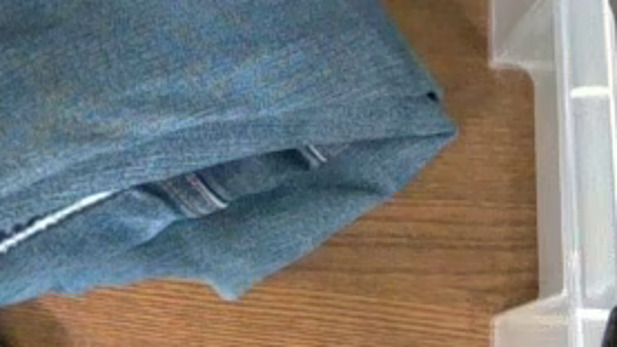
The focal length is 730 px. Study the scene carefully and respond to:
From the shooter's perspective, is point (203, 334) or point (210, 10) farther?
point (203, 334)

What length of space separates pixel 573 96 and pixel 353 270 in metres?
0.142

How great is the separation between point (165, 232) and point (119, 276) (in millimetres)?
25

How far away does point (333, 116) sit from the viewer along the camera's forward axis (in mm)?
262

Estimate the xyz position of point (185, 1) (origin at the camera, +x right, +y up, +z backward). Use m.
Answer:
(-0.045, 0.064, -0.260)

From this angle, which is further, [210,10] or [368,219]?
[368,219]

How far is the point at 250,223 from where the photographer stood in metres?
0.276

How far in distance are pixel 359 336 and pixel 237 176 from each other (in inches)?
3.21

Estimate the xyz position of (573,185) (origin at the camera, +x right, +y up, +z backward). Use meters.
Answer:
(0.061, -0.002, -0.174)

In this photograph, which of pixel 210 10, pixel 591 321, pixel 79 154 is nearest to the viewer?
pixel 591 321

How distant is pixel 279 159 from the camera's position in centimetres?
27.7

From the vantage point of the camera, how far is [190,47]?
254 millimetres

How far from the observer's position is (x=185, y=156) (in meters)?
0.247

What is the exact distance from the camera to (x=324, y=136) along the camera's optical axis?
26.6cm

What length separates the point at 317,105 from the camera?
0.844 ft

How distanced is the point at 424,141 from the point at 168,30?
105mm

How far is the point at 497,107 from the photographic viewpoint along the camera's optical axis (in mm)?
314

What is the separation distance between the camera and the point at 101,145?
239 mm

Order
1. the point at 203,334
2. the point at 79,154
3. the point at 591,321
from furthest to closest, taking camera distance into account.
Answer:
the point at 203,334
the point at 79,154
the point at 591,321

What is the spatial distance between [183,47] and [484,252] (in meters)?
0.146

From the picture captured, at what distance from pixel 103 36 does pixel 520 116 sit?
0.577ft

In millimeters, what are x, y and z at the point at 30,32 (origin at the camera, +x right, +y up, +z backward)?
(-102, 51, -253)
